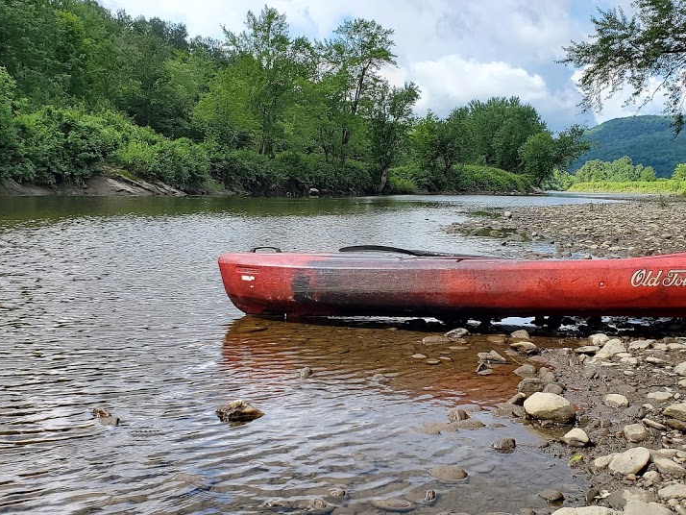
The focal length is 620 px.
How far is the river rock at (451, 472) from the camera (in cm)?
331.4
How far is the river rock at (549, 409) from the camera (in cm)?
402.0
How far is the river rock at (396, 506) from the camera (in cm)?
295.5
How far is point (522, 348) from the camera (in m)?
5.789
